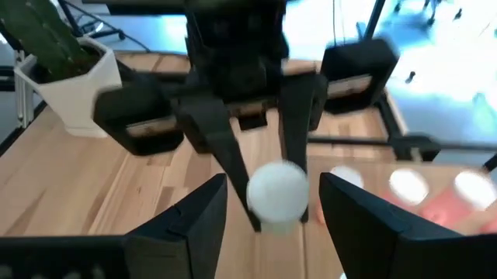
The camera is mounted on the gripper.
<question>Based on the wrist camera, what up or down move of the end effector aligns it with the white cap at 278,183?</question>
<answer>Down 0.1 centimetres</answer>
<question>Say the depth of the white cap at 278,183.</question>
<answer>11.0 centimetres</answer>
